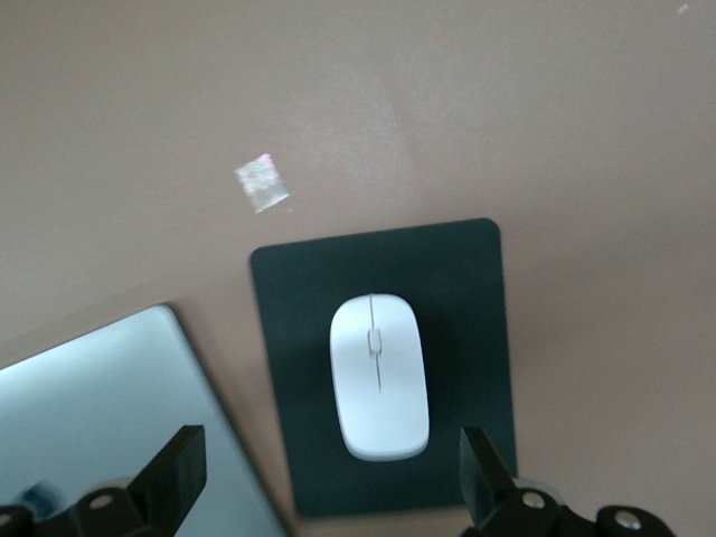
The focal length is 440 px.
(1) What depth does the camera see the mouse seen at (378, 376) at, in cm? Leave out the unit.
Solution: 27.9
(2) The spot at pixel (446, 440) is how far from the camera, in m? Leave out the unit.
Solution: 0.303
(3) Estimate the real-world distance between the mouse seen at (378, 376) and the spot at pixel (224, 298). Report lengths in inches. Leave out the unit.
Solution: 4.5
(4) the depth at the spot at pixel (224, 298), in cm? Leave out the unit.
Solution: 29.0
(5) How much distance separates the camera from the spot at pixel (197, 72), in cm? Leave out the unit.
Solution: 26.4
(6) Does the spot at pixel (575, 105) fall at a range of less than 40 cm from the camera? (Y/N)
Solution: Y
